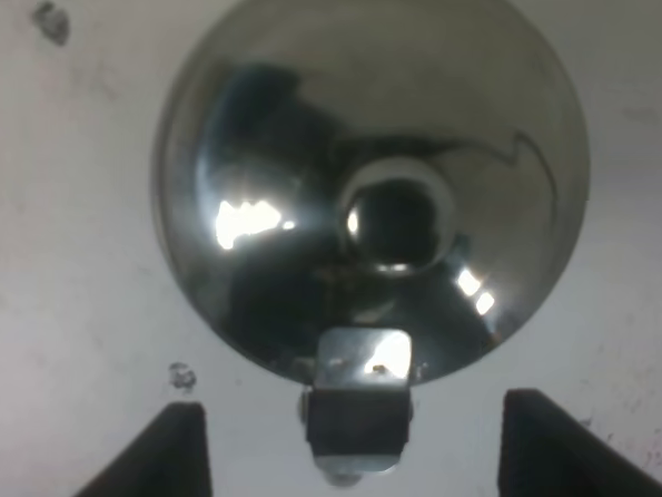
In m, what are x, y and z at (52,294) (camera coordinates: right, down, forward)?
(-0.086, 0.014, 0.211)

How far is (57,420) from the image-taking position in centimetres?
22.0

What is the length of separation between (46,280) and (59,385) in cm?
3.5

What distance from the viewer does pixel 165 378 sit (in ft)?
0.718

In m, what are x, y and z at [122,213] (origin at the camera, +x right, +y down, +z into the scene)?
(-0.063, -0.011, 0.207)

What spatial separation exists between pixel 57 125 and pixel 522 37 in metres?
0.137

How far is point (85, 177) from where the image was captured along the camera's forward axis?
20.3 centimetres

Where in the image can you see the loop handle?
(356, 415)

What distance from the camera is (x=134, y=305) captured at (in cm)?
21.3

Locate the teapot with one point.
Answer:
(299, 186)

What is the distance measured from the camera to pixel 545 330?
223 mm

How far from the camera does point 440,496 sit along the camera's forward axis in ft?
0.768

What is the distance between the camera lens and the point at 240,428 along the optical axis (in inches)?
8.84

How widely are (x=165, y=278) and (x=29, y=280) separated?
0.041m

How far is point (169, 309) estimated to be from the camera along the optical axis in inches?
8.43

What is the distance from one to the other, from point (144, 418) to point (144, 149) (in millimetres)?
87
